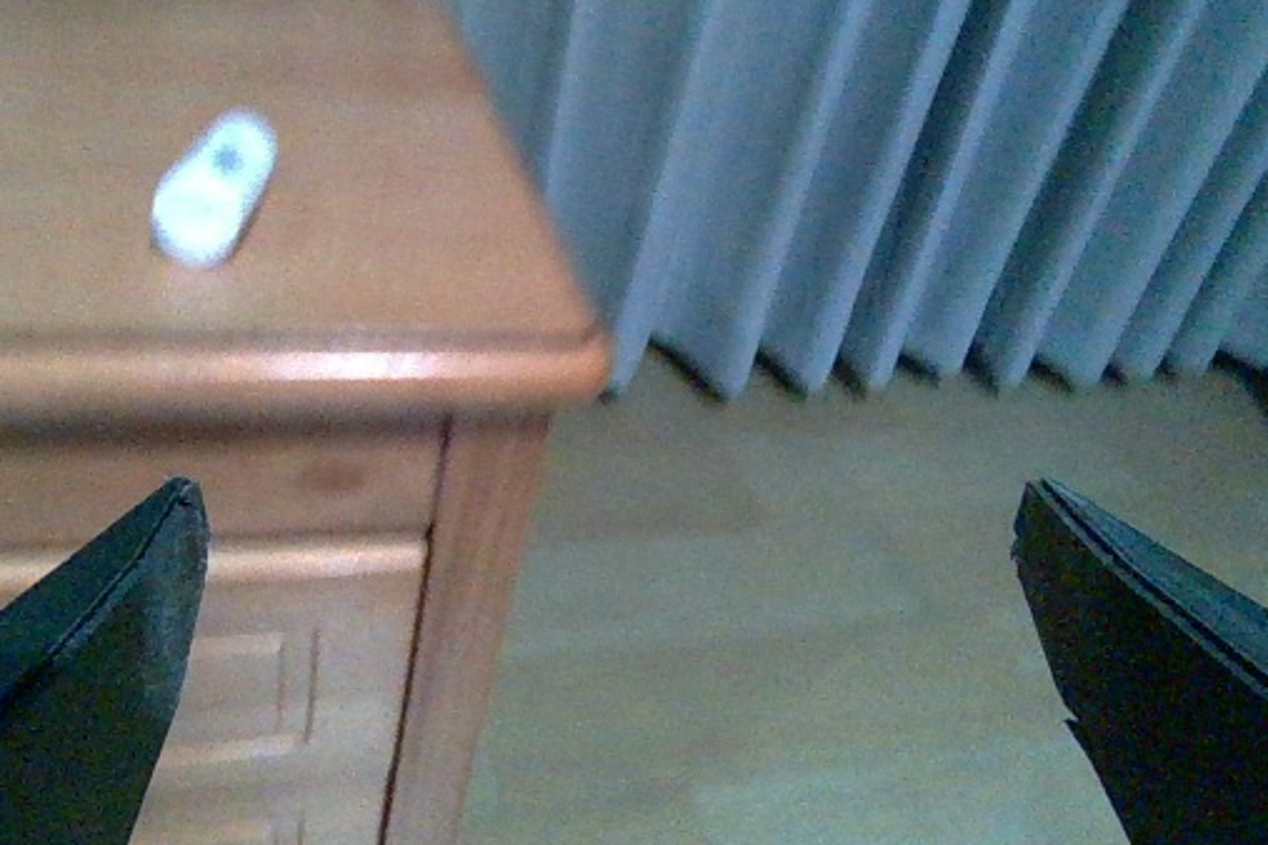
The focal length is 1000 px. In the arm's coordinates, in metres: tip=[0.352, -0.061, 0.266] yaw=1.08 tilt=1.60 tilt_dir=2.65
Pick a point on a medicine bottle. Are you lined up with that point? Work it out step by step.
Medicine bottle: pixel (211, 186)
Spot straight below the gripper: below the image
Error right in the image ~ -0.106 m
Error up in the image ~ 0.232 m
Image right, in the arm's axes = (cos(yaw), sin(yaw)) = (cos(1.08), sin(1.08)) = (0.471, 0.882)
Image up, in the arm's axes = (-sin(yaw), cos(yaw)) = (-0.882, 0.471)
Move = error right * image right + error up * image up = -0.106 * (0.471, 0.882) + 0.232 * (-0.882, 0.471) = (-0.255, 0.016) m
New position = tip + move = (0.352, -0.061) + (-0.255, 0.016) = (0.097, -0.045) m
Distance to move = sqrt((-0.255)**2 + 0.016**2) = 0.256 m
Lined up (within 0.02 m)? 0.256 >= 0.02, so no
